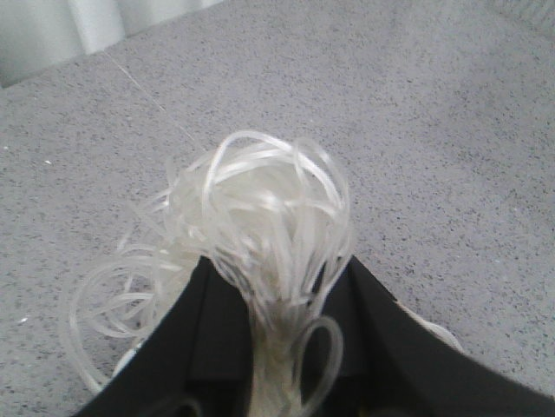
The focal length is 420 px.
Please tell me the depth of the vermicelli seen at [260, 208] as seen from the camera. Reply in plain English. Along the camera's viewing axis, the vermicelli seen at [260, 208] is 11.5 cm out.
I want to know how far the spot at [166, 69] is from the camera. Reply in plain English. The spot at [166, 69] has a depth from the camera of 38.7 cm.
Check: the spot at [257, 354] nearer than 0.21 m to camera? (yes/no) Yes
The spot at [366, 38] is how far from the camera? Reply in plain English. From the lens, the spot at [366, 38] is about 43.9 cm away.
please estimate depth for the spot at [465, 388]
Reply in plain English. The distance between the lens and the spot at [465, 388] is 6.4 cm.
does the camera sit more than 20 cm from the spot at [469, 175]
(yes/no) Yes
